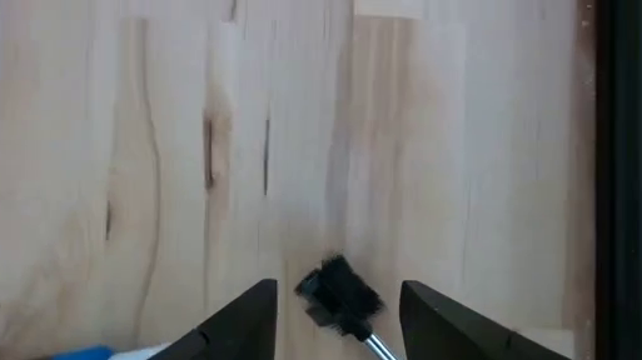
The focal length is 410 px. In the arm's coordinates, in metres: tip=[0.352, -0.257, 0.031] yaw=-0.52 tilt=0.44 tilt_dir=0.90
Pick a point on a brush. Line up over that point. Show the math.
Brush: at (344, 301)
Where the gripper would land: (323, 286)
Error right in the picture ~ 0.007 m
Error up in the picture ~ -0.005 m
Picture right, in the arm's axes = (cos(yaw), sin(yaw)) = (cos(-0.52), sin(-0.52)) = (0.868, -0.497)
Picture up, in the arm's axes = (-sin(yaw), cos(yaw)) = (0.497, 0.868)
Move = error right * picture right + error up * picture up = 0.007 * (0.868, -0.497) + (-0.005) * (0.497, 0.868) = (0.004, -0.008) m
Target = tip + move = (0.352, -0.257) + (0.004, -0.008) = (0.356, -0.265) m
Distance to move = sqrt(0.004**2 + (-0.008)**2) = 0.009 m
Lined up already (within 0.02 m)? 0.009 < 0.02, so yes
